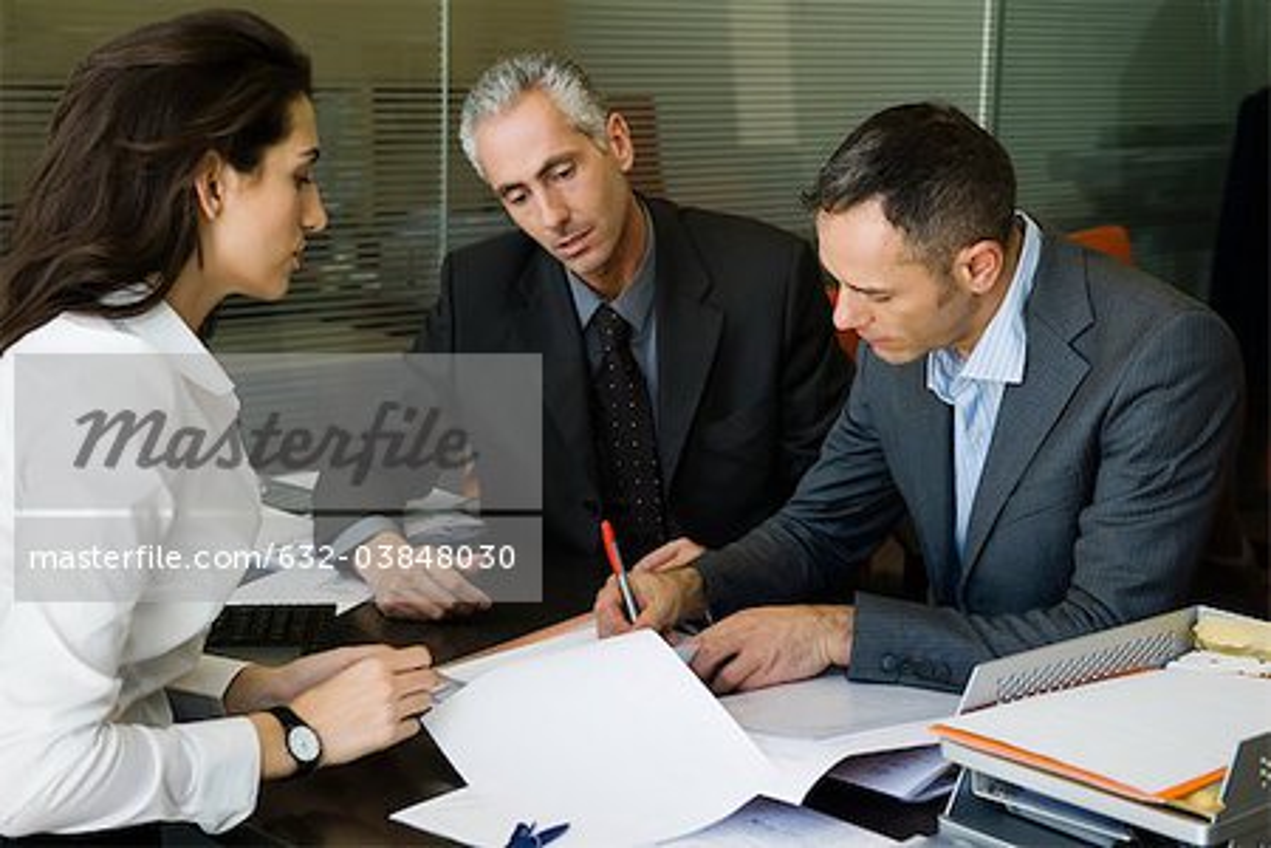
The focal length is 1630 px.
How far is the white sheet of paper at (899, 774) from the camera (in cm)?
148.0
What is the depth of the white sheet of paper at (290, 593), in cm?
212.1
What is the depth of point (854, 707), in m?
1.642
